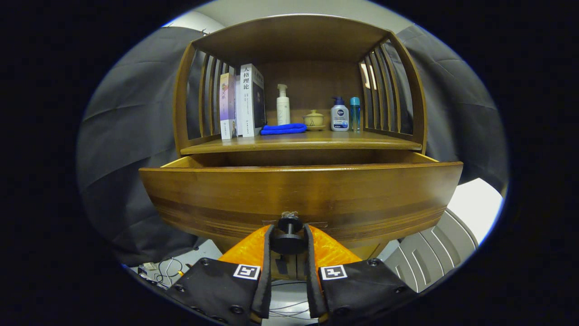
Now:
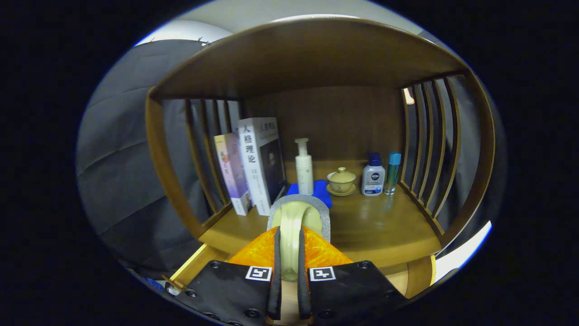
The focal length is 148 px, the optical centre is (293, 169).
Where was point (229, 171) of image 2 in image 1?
[226, 97]
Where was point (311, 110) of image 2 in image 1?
[291, 74]
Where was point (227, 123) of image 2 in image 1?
hidden
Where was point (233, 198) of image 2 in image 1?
[222, 121]
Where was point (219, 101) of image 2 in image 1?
[224, 63]
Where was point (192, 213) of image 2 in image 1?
[186, 123]
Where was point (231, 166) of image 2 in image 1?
[228, 94]
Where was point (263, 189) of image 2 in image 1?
[250, 110]
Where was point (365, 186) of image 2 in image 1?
[334, 121]
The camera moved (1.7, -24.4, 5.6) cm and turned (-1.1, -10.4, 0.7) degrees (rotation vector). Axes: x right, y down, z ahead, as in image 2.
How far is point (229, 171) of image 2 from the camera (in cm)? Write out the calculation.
In image 1: (226, 97)
Lens distortion: too large to triangulate
Estimated depth ≈ 31.6 cm
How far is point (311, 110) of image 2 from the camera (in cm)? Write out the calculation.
In image 1: (291, 74)
Lens distortion: too large to triangulate
Estimated depth ≈ 41.4 cm
